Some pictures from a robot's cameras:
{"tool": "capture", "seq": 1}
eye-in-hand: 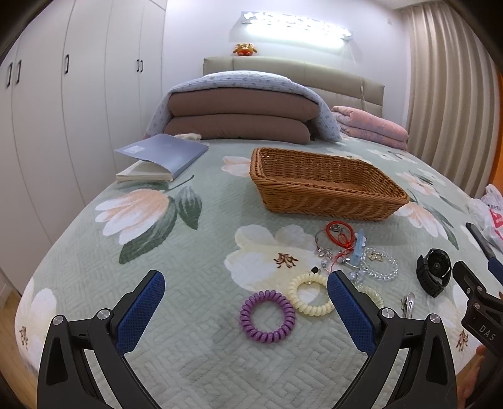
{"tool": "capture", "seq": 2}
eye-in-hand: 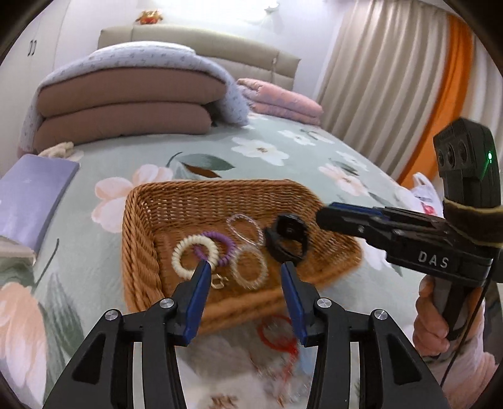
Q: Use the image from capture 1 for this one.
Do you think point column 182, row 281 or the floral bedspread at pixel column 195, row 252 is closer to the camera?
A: Point column 182, row 281.
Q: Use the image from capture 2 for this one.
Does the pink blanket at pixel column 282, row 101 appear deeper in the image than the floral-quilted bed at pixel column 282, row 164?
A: Yes.
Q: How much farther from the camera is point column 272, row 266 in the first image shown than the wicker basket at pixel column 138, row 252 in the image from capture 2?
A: 2.3 inches.
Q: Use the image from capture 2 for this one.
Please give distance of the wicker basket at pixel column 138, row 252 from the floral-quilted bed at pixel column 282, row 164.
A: Approximately 18.7 inches.
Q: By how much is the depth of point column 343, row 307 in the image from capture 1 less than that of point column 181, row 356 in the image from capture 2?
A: 2.3 inches.
